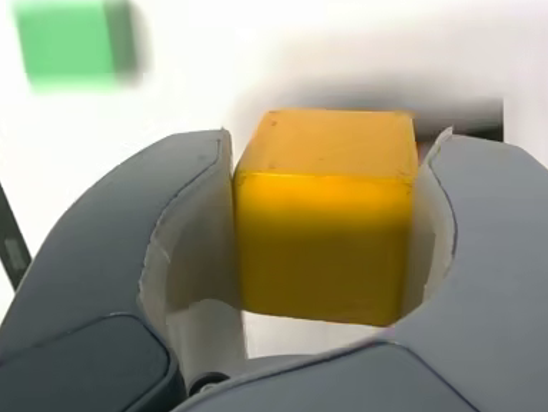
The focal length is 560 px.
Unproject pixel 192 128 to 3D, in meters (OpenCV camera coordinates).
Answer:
(-0.042, -0.040, 0.286)

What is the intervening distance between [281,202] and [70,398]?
6.2 centimetres

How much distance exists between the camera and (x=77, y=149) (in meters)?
0.292

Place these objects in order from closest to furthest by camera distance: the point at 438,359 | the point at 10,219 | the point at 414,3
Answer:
the point at 438,359, the point at 414,3, the point at 10,219

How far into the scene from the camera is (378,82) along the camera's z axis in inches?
10.84

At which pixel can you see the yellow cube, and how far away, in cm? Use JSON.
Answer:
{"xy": [322, 212], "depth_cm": 11.5}

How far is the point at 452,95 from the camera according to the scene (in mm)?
278

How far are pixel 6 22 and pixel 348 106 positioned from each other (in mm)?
174

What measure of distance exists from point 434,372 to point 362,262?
0.188 ft

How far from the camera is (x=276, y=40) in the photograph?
266 millimetres

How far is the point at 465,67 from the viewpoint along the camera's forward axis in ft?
0.893

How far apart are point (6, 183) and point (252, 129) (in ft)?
0.466

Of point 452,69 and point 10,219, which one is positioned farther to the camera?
point 10,219

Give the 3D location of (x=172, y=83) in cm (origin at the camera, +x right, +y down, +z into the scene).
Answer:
(-5.1, -6.1, 27.6)

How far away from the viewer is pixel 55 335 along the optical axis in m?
0.073

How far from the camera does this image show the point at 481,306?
0.070 metres

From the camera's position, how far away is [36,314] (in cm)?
7.6

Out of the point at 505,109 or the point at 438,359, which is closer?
the point at 438,359
